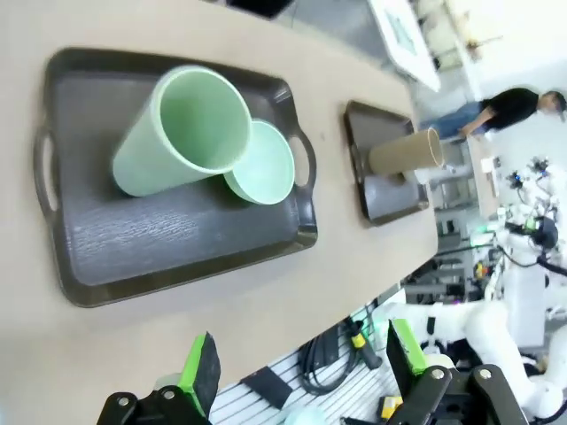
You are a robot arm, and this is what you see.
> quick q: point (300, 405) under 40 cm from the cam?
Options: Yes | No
No
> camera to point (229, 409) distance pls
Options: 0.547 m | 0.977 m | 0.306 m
0.547 m
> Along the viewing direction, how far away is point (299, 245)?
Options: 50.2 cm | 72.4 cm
50.2 cm
